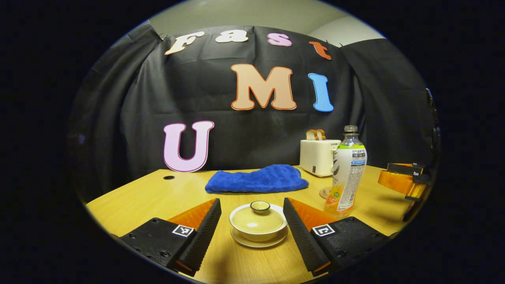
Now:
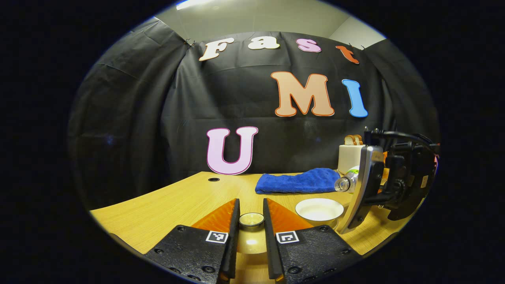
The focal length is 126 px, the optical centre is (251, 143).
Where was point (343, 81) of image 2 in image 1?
[309, 75]
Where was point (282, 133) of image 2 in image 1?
[238, 127]
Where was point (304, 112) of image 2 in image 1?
[263, 105]
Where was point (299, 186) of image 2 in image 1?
[251, 185]
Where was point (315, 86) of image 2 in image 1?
[277, 79]
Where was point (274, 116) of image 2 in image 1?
[231, 110]
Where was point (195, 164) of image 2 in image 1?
[152, 162]
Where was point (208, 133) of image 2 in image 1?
[165, 129]
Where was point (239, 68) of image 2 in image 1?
[200, 61]
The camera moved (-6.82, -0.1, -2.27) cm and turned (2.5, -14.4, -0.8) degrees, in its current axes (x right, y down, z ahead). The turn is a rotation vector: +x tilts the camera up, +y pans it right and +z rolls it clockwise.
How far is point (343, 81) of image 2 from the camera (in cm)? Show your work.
Match in image 1: (309, 75)
Lens distortion: too large to triangulate
Depth by eye ≈ 60.4 cm
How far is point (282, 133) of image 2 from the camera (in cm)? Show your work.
Match in image 1: (238, 127)
Lens distortion: small
Without the rotation = (238, 127) rotated by (-2.5, 14.4, 0.8) degrees = (270, 133)
Disparity in x = 270 − 282 = -12 px
Pixels from centre = 270 − 251 = 19 px
Depth = (focal length × move right − pixels from centre × move ahead) ÷ disparity = (126 × (-6.82) − 19 × (-2.27)) ÷ (-12) = (-859.32 − (-43.13)) ÷ (-12) = -816.19 ÷ (-12) = 68.0 cm
